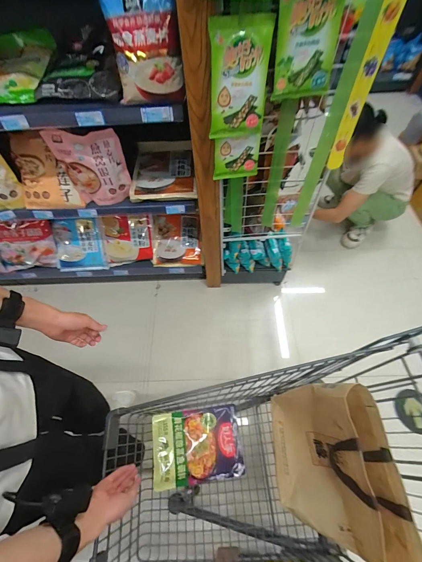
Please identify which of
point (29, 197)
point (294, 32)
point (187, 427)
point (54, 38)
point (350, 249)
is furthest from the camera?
point (350, 249)

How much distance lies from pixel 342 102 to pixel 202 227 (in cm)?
63.8

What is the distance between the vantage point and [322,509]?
0.68m

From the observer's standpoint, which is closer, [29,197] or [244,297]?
[29,197]

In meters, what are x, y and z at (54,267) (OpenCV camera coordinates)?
(-0.942, -0.078, 1.533)

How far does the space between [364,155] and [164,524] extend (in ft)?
5.85

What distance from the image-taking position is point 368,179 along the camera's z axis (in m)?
1.38

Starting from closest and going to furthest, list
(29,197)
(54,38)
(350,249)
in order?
(54,38) < (29,197) < (350,249)

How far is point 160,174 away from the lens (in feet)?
3.79

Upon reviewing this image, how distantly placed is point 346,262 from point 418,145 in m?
1.04

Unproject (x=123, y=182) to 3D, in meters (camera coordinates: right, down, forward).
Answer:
(-0.377, -0.427, 1.101)

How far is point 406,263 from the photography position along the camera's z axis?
1.72 m

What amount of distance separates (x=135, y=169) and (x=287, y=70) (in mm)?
761

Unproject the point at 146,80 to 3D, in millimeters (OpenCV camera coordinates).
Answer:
(-184, -573, 730)

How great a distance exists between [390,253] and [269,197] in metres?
1.24

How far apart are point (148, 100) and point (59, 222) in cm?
98.4

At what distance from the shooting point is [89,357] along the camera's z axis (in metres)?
1.35

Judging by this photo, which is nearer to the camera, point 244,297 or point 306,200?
point 306,200

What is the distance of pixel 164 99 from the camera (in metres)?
0.76

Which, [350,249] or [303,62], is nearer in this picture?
[303,62]

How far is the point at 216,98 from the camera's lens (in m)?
0.65

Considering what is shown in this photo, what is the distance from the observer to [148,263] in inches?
59.03

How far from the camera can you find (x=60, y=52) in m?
0.91
